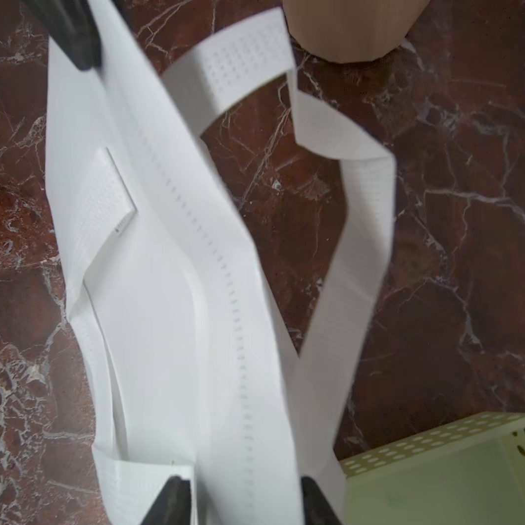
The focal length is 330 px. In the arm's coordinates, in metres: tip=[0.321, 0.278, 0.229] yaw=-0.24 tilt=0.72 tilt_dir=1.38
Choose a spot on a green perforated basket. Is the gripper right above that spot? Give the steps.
Green perforated basket: pixel (464, 516)
Going straight down, the gripper lands at: (240, 490)
Error right in the picture ≈ 0.181 m
Error up in the picture ≈ -0.067 m
Picture right, in the arm's axes = (cos(yaw), sin(yaw)) = (cos(-0.24), sin(-0.24)) = (0.971, -0.238)
Picture up, in the arm's axes = (-sin(yaw), cos(yaw)) = (0.238, 0.971)
Move = error right × picture right + error up × picture up = 0.181 × (0.971, -0.238) + (-0.067) × (0.238, 0.971) = (0.160, -0.108) m
Target = tip + move = (0.321, 0.278) + (0.160, -0.108) = (0.481, 0.170) m
Distance to move = √(0.160² + (-0.108)²) = 0.193 m
Lined up (within 0.02 m)? 0.193 ≥ 0.02, so no
